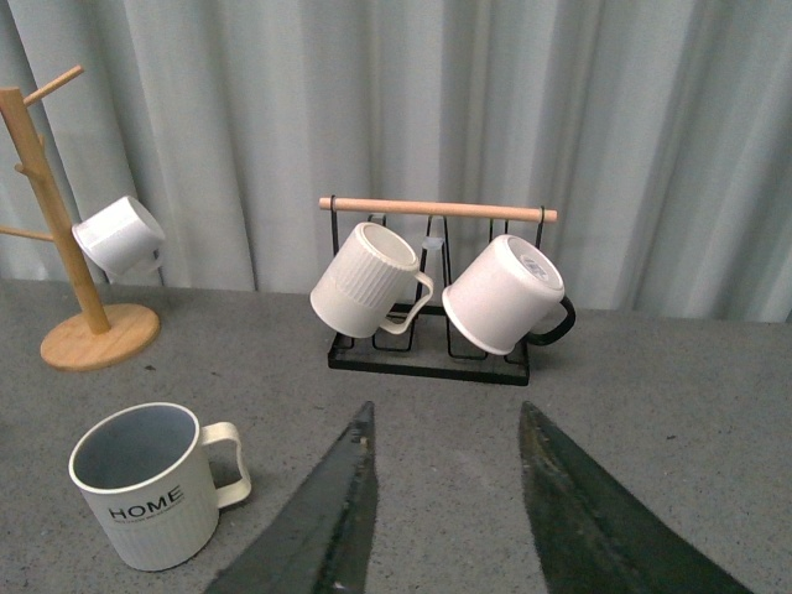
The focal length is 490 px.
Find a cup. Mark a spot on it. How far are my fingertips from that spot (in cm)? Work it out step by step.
Where the fingertips would meet: at (435, 413), depth ~ 10.0 cm
Cup: at (145, 484), depth ~ 30.6 cm
Ahead = object depth - fingertip depth = 30.6 - 10.0 = 20.6 cm
Right of the fingertips ~ -16.5 cm
Down from the fingertips ~ 9.1 cm
Straight-line distance = sqrt(ahead**2 + right**2 + down**2) = sqrt(20.6**2 + (-16.5)**2 + 9.1**2) = 27.9 cm
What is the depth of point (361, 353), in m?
0.577
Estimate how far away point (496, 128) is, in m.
0.607
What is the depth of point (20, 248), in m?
0.725
